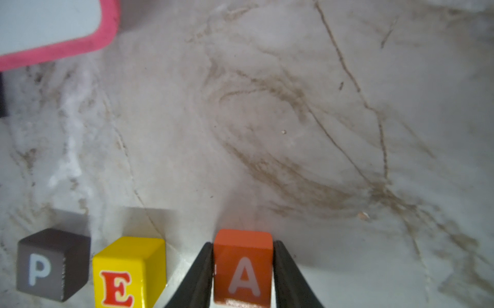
If someone looked at this image through the back of the sheet, on which side of the block at x=242, y=249 would they see the yellow cube at x=129, y=265, right or left?
Answer:
right
Measuring the yellow cube at x=129, y=265's sideways offset from the gripper along the camera's left-to-right axis, is it positive or negative?
Answer:
negative
